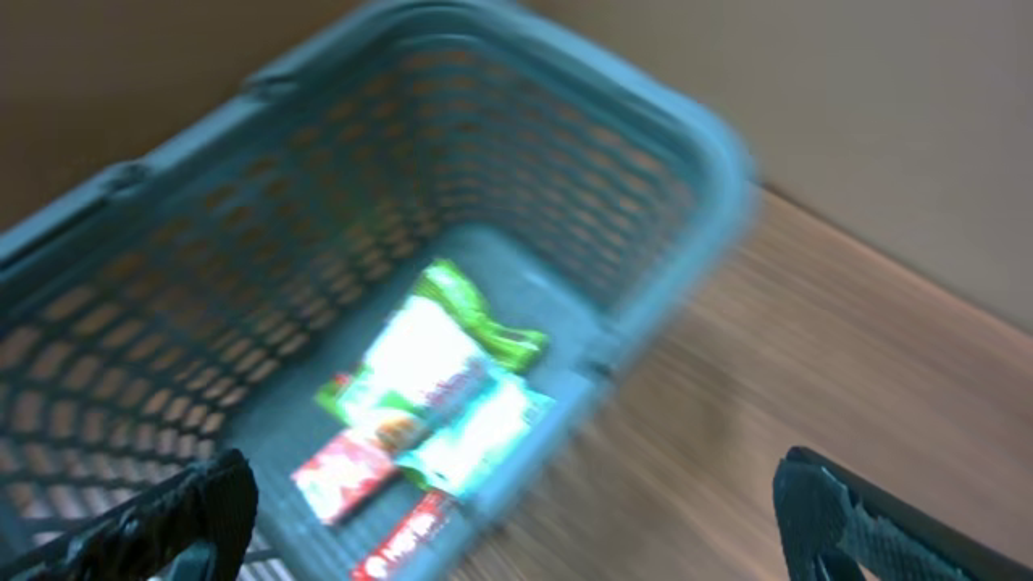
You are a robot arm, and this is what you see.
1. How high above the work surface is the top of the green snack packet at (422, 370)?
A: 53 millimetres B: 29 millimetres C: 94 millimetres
C
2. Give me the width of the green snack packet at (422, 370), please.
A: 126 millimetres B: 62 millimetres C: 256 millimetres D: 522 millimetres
A
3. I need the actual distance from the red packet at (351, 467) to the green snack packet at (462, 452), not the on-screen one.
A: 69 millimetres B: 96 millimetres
B
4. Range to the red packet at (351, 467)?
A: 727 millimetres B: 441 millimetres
B
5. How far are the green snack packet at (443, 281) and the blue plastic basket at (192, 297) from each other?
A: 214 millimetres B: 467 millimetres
A
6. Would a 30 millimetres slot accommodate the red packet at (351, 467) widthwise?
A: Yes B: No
B
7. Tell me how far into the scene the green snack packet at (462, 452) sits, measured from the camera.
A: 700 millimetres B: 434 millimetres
B
